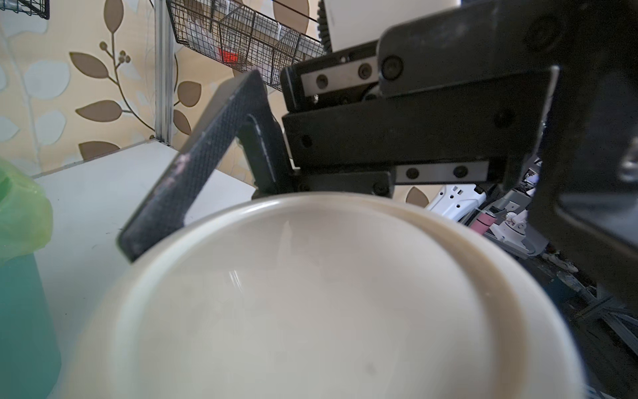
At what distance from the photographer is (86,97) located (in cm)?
51.9

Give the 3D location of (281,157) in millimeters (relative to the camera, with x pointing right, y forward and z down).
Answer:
(-18, 111, -19)

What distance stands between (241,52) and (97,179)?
0.44m

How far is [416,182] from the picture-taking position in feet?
0.36

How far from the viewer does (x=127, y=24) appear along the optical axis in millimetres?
543

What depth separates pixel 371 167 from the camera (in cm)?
11.1

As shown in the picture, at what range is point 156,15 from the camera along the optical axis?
0.60 meters

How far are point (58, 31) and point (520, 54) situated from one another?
0.73m

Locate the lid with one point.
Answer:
(311, 294)

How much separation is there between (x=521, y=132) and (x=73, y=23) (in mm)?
748

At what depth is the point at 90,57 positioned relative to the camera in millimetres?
498

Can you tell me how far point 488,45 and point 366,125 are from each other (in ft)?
0.16

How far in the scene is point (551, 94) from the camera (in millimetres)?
76

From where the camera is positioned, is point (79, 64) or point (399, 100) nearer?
point (399, 100)

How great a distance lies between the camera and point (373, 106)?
9.8 centimetres

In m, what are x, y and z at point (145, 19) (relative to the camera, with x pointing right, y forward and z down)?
(-0.450, 0.577, -0.437)

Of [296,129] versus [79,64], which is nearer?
[296,129]

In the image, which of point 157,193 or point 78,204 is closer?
point 157,193
